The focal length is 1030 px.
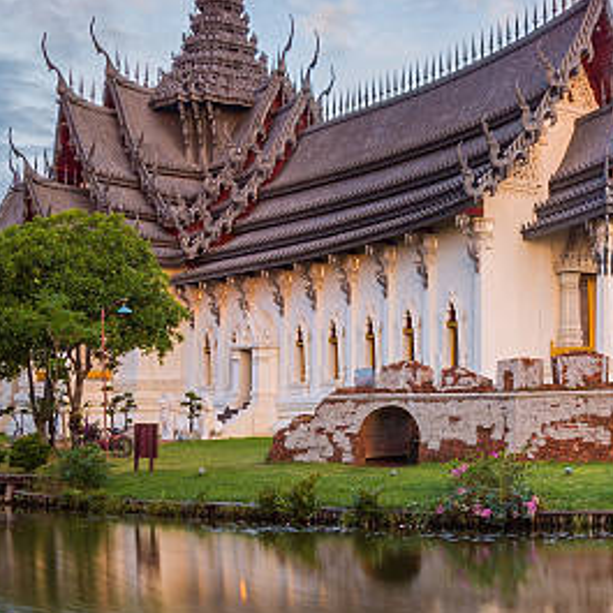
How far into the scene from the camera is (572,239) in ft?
78.1

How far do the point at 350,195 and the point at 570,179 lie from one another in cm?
715

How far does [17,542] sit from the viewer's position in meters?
15.4

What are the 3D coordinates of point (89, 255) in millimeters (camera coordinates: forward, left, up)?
(22385, 4483, 1077)

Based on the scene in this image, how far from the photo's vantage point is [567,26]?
25.1 meters

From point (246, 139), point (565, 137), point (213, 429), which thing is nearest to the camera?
point (565, 137)

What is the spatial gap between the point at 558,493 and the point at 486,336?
9.14m

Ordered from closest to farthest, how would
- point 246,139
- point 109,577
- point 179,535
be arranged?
point 109,577 → point 179,535 → point 246,139

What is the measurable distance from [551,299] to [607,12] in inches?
287

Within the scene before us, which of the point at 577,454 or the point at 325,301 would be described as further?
the point at 325,301

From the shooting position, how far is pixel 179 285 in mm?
33705

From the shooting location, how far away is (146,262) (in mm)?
23672

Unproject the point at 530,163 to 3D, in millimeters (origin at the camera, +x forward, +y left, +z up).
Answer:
(23908, -5307, 3406)

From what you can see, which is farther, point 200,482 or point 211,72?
point 211,72

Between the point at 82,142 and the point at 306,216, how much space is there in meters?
10.0

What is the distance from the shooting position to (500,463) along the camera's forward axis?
550 inches

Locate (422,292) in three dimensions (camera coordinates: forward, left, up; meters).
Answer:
(25.15, -2.85, 0.35)

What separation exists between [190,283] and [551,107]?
47.0 ft

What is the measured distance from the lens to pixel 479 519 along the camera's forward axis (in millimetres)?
13731

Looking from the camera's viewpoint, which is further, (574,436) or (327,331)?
(327,331)

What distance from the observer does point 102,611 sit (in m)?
10.1

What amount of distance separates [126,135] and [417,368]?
21.4 metres

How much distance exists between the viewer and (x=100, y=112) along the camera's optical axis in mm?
38861
